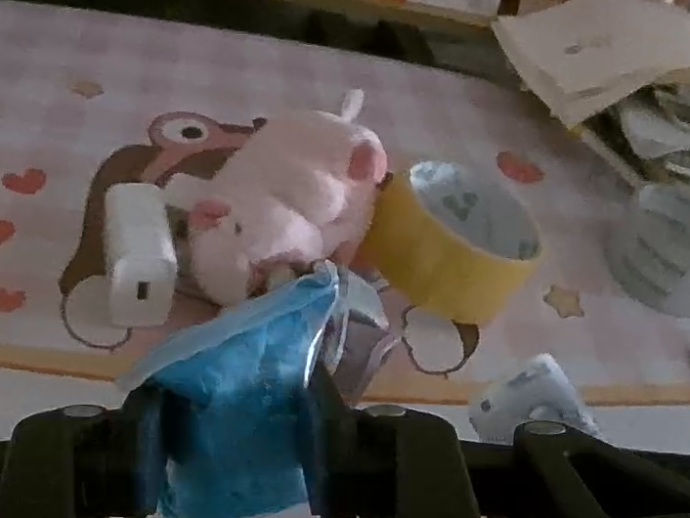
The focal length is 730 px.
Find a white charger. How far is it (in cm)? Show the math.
Pixel: (140, 256)
Edge pixels: (140, 183), (140, 327)
Span in pixels = 327 - 183 = 144 px
True span: about 6.5 cm
Depth = focal length * true span / span in pixels = 730 * 6.5 / 144 = 33.0 cm
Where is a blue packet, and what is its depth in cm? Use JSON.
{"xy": [243, 410], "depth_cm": 12.9}
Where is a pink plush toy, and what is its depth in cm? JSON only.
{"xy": [283, 192], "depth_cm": 32.3}
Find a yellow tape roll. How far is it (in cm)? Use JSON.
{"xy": [456, 241], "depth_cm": 32.5}
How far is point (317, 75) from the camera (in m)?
0.549
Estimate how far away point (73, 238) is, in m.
0.361
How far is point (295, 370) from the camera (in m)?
0.131
